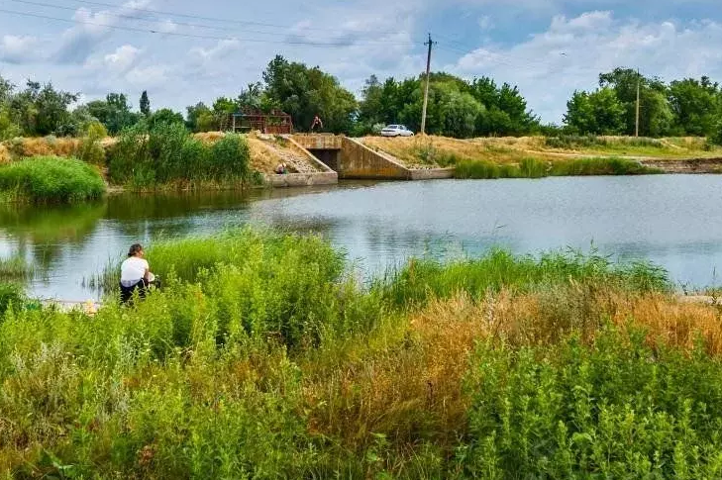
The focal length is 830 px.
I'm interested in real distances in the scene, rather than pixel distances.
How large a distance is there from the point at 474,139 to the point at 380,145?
39.1 ft

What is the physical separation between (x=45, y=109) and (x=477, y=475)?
5122cm

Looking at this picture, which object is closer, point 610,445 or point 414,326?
point 610,445

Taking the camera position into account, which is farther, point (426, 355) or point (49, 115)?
point (49, 115)

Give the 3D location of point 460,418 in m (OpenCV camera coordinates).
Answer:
(0.58, 1.05, 4.90)

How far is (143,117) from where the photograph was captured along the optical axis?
56.3 metres

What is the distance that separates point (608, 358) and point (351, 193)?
37.1 meters

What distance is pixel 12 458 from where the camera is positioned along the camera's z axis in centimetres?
405

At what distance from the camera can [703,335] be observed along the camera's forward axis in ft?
20.7

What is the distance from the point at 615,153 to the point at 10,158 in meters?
47.8

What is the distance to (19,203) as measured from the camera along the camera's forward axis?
3467 centimetres

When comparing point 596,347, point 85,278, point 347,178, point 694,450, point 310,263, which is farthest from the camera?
point 347,178

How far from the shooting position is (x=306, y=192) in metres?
43.8

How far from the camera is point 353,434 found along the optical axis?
15.2ft

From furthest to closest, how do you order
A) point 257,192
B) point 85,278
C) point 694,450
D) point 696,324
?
point 257,192 → point 85,278 → point 696,324 → point 694,450

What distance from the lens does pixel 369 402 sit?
4954 millimetres

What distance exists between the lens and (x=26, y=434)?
4811 millimetres

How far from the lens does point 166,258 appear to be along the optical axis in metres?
15.3

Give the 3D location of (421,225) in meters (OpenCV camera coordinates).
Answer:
(1.91, -0.47, 26.47)

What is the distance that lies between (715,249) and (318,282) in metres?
13.9

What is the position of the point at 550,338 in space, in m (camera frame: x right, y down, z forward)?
(1.58, 0.83, 7.05)

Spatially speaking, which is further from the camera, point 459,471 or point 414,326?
point 414,326

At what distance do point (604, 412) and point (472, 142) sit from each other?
6358 centimetres
